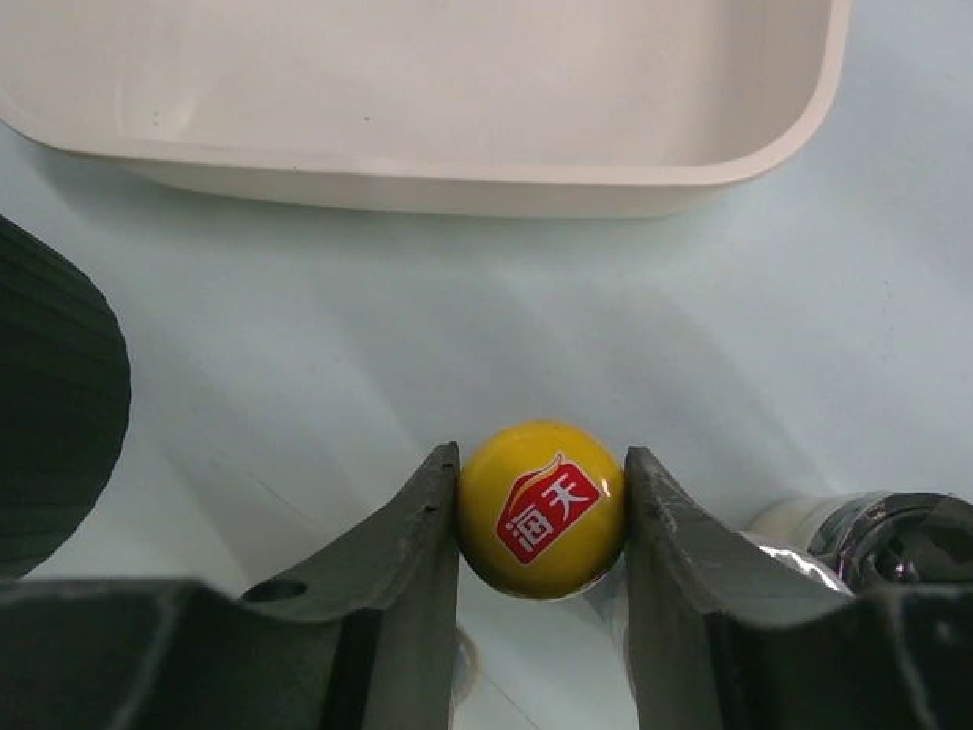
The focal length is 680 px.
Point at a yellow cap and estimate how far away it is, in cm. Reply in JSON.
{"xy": [541, 476], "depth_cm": 12.4}
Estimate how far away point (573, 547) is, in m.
0.12
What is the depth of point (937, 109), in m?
0.35
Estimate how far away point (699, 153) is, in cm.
33.8
